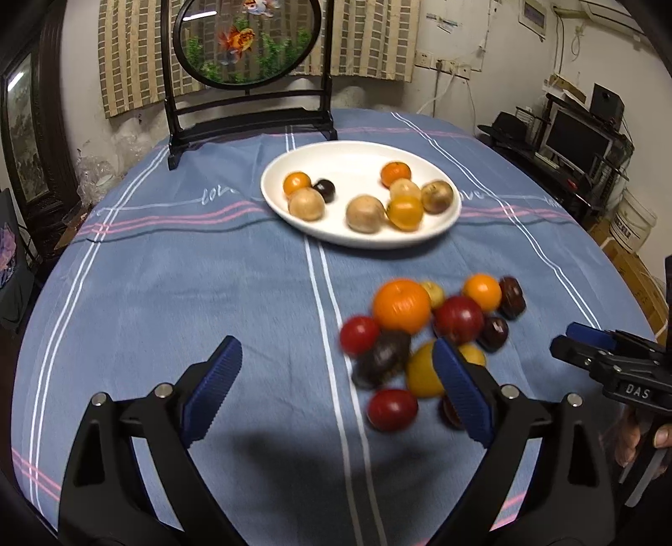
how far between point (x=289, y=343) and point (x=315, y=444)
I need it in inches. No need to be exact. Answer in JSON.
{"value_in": 3}
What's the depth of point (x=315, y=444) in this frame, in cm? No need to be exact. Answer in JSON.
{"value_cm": 14}
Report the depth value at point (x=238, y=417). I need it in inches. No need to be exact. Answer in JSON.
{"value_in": 6}
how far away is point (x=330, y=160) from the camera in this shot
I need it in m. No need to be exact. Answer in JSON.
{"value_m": 0.38}
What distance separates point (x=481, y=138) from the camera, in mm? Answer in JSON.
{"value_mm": 1206}
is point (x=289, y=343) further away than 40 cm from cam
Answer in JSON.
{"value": false}
